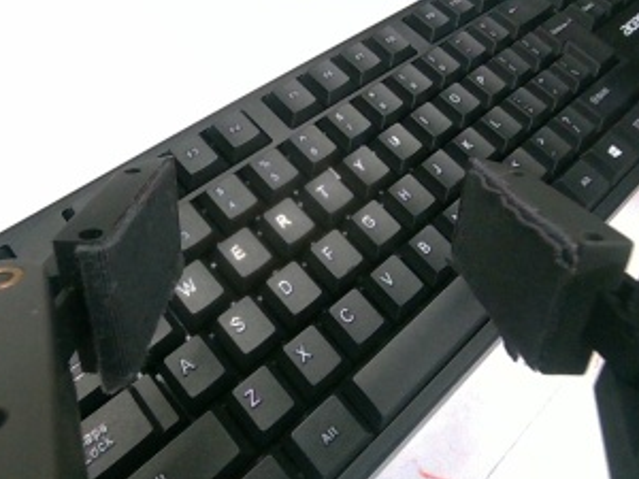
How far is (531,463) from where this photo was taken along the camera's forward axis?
0.153 metres

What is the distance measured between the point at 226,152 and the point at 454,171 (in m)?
0.085

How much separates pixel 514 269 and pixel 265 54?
0.171 m

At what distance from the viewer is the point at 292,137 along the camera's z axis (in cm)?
17.0

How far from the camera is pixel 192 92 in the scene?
20.0 centimetres

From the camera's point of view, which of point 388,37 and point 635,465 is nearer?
point 635,465

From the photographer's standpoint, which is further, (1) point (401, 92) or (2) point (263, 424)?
(1) point (401, 92)

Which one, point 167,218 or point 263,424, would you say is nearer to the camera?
point 167,218

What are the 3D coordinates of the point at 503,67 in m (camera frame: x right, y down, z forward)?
(0.081, -0.076, 0.207)

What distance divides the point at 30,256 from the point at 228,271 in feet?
0.202

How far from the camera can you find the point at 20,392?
0.051 meters

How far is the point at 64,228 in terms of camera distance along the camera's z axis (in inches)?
2.93

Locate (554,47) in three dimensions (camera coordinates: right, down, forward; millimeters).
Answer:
(110, -90, 223)

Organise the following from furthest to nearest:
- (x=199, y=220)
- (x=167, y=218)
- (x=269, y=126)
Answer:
(x=269, y=126) > (x=199, y=220) > (x=167, y=218)

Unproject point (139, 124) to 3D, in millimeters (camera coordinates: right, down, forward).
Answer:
(-75, -48, 187)

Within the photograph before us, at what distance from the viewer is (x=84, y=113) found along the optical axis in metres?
0.185

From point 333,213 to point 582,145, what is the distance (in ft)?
0.381

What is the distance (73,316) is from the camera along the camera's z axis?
0.073 meters

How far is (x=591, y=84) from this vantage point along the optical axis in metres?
0.220

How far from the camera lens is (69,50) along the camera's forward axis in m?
0.200

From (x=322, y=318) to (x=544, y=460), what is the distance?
0.086m

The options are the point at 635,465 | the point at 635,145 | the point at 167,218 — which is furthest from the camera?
the point at 635,145

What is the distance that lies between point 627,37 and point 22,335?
290 mm
